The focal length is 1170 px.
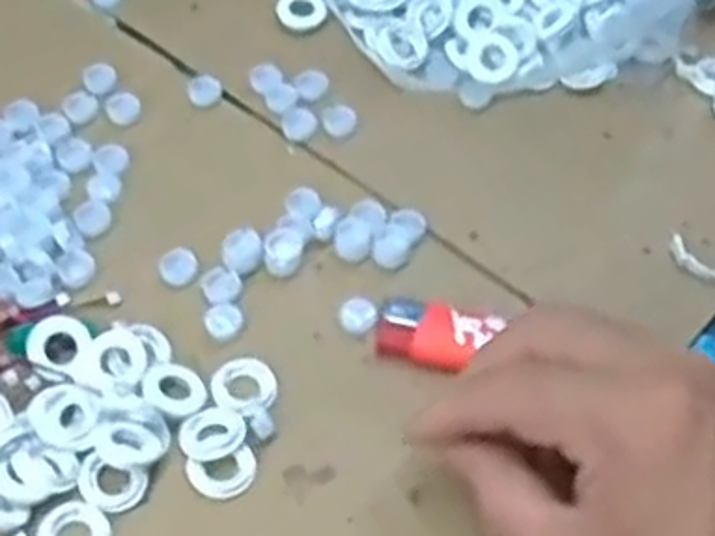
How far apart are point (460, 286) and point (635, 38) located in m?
0.166

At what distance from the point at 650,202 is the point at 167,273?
201mm

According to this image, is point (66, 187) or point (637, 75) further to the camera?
point (637, 75)

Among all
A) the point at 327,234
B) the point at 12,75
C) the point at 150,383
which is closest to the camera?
the point at 150,383

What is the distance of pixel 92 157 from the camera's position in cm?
47.6

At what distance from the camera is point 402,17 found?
0.534 meters

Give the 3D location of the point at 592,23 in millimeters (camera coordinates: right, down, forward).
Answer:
(108, -112, 540)

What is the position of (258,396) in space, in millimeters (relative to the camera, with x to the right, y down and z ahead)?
(-36, 46, 419)

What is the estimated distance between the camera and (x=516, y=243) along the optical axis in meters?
0.467

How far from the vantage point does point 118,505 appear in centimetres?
38.8

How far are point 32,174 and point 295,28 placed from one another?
0.144 meters

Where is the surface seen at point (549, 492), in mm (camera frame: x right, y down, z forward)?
(59, 69, 362)

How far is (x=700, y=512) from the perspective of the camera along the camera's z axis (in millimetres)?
328

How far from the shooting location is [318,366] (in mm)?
428

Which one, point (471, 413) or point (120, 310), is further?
point (120, 310)

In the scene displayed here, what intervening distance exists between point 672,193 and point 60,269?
0.253 meters

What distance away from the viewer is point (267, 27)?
1.753 ft

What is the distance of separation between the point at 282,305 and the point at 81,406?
0.086 metres

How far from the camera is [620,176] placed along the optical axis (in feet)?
1.632

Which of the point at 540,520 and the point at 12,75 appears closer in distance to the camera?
the point at 540,520

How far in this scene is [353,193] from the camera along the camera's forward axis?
476mm

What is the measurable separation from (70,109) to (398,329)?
17.6 cm

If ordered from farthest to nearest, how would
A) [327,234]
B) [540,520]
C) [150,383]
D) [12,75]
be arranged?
[12,75], [327,234], [150,383], [540,520]
